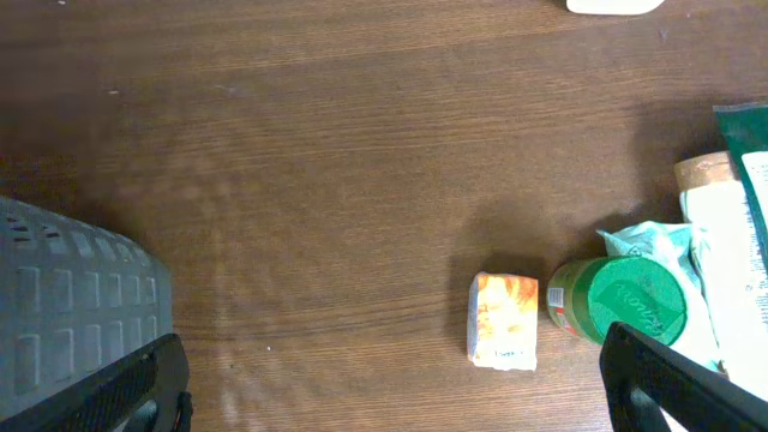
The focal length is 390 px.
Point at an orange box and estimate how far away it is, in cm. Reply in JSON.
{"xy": [504, 318], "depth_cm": 31.8}
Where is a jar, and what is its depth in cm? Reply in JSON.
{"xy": [630, 299], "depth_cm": 26.4}
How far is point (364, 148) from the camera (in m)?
0.381
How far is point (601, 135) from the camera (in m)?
0.373
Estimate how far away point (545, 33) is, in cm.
39.3
